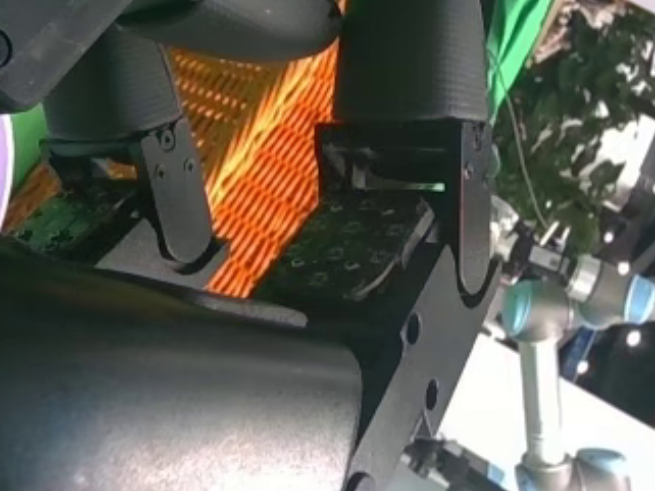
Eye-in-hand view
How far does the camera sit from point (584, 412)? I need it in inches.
80.6 inches
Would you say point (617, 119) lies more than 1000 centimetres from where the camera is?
no
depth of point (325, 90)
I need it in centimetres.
52.9 centimetres
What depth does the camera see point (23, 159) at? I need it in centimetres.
34.3 centimetres
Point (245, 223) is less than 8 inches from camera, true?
no
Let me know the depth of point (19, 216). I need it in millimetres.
347 millimetres
